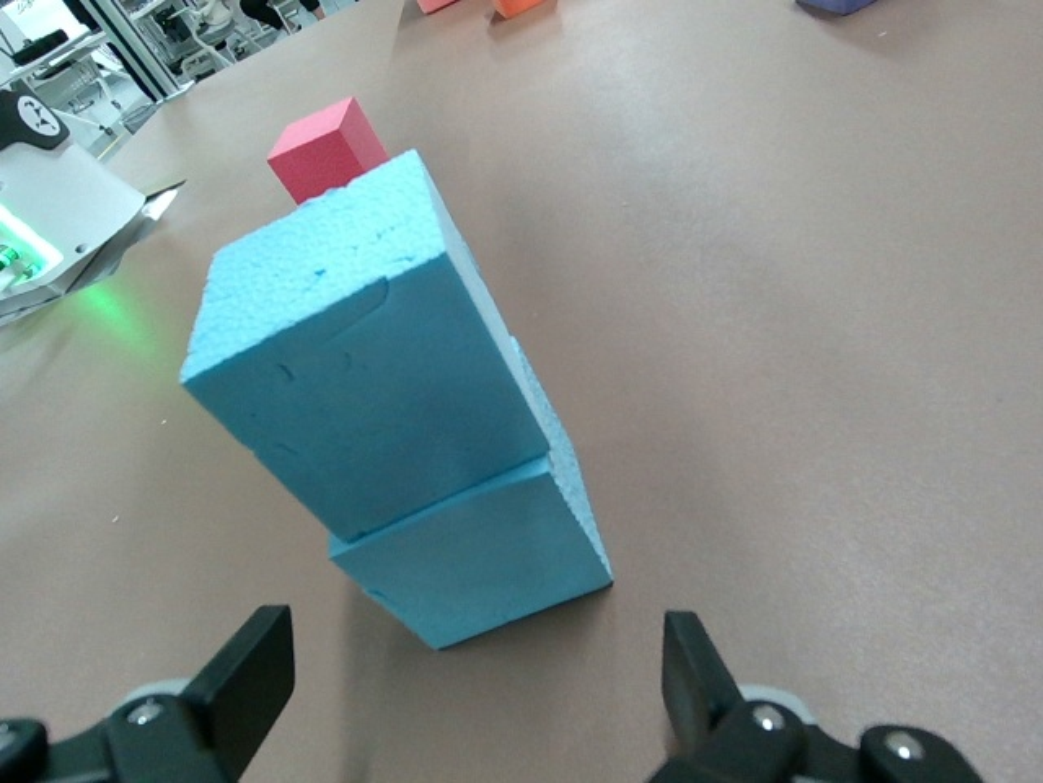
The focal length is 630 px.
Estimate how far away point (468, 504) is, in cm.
15.9
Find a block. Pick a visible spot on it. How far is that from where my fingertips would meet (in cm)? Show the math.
Where the fingertips would meet: at (484, 623), depth ≈ 16.4 cm
Block: at (331, 145), depth ≈ 42.1 cm
Forward = object depth − fingertip depth = 42.1 − 16.4 = 25.7 cm
Right of the fingertips ≈ -11.9 cm
Down from the fingertips ≈ -22.6 cm
Distance = √(forward² + right² + down²) = √(25.7² + (-11.9)² + (-22.6)²) = 36.2 cm
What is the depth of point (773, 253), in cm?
26.6
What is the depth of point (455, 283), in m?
0.122
